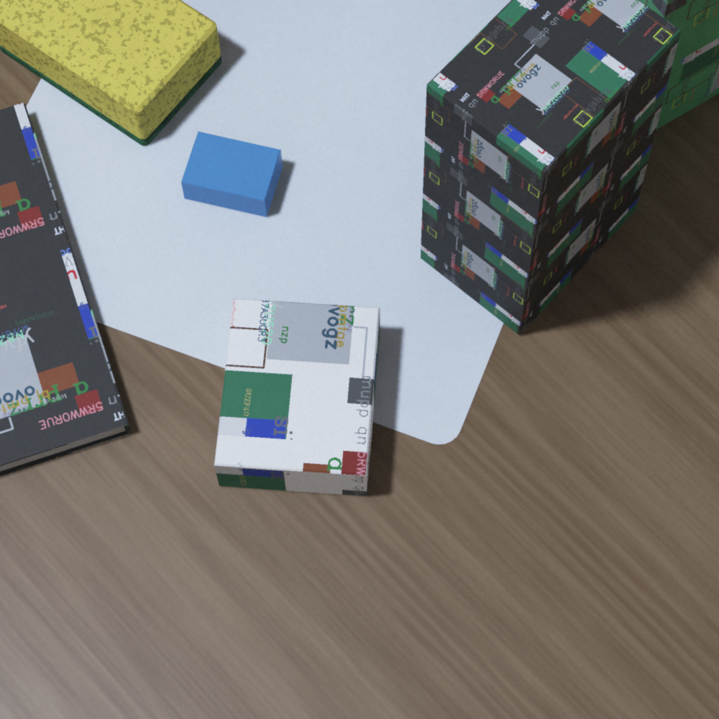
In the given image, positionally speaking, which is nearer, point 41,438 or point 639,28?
point 639,28

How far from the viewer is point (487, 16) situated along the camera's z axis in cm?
104.8

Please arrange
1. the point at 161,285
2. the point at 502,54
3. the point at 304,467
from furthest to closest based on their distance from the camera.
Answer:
the point at 161,285
the point at 304,467
the point at 502,54

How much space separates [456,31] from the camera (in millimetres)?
1045

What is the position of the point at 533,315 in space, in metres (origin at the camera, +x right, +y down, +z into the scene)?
(0.087, -0.022, 0.970)

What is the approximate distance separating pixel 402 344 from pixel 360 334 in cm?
3.8

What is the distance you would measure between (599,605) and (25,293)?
321 mm

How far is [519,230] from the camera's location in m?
0.880

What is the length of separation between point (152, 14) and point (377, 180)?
0.144 metres

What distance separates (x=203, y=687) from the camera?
0.906 meters

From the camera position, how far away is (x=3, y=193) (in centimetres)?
99.5

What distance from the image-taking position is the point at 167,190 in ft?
3.309

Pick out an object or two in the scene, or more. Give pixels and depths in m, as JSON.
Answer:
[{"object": "block", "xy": [231, 174], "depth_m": 0.991}]

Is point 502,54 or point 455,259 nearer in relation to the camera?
point 502,54

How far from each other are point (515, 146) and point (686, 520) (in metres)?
0.221

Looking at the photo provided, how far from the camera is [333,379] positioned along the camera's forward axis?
0.933 meters

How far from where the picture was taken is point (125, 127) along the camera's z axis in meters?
1.013

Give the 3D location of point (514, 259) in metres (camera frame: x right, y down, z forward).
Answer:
(0.072, -0.047, 0.907)
